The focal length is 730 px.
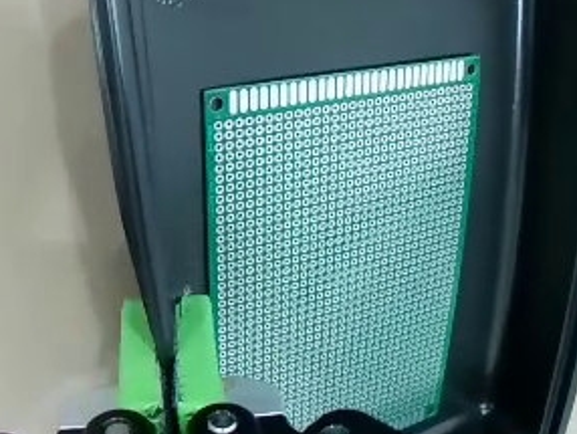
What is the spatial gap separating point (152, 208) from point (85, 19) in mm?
41

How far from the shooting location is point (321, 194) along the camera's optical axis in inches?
6.60

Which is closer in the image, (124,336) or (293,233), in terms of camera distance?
(124,336)

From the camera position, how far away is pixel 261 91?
15.0 cm

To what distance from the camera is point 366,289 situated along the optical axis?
0.609 ft

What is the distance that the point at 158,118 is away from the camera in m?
0.141

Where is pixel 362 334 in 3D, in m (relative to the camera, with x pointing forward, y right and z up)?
(0.191, 0.020, -0.031)

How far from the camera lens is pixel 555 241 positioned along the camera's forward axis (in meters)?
0.197

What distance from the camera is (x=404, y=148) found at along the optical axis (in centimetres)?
17.4

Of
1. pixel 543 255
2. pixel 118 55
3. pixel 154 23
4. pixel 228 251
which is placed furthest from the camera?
pixel 543 255

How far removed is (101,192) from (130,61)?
44 millimetres

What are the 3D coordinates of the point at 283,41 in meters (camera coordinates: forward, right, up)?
(0.149, -0.001, 0.036)

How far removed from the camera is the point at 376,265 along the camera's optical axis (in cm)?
18.4

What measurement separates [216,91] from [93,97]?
2.5 cm

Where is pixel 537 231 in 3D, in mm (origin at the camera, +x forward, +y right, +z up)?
(201, 71, -5)

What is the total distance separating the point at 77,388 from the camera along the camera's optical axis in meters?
0.164

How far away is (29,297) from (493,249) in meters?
0.127

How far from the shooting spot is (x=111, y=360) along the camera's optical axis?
0.166 m

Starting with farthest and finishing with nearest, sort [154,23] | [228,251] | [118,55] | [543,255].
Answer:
[543,255] > [228,251] > [154,23] > [118,55]

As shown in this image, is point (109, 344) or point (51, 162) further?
point (109, 344)

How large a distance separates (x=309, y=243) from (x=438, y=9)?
2.47 inches

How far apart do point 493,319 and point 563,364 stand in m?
0.026

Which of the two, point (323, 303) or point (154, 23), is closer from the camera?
point (154, 23)
